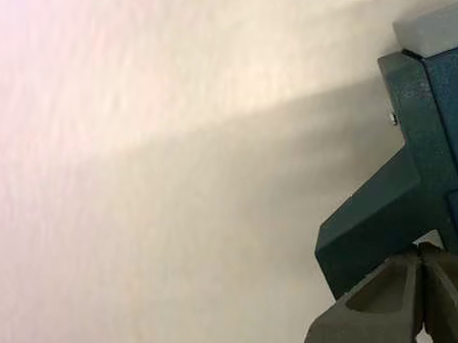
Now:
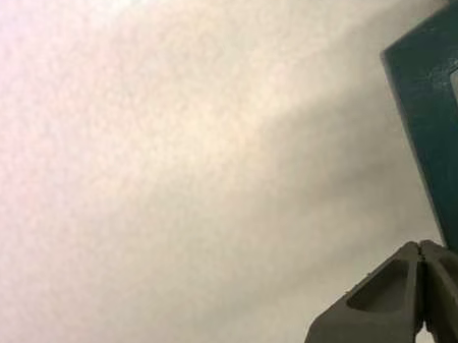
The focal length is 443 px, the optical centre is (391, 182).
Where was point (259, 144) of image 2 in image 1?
hidden
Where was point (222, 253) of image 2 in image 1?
hidden
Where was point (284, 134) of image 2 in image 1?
out of view
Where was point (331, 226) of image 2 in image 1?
out of view
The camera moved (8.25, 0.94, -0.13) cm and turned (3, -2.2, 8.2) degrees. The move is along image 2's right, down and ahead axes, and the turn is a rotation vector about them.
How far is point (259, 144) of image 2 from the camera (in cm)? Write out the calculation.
In image 1: hidden, so can't triangulate
Depth ≈ 19.1 cm
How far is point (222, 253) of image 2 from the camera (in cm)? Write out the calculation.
In image 1: hidden, so can't triangulate
Depth ≈ 20.2 cm
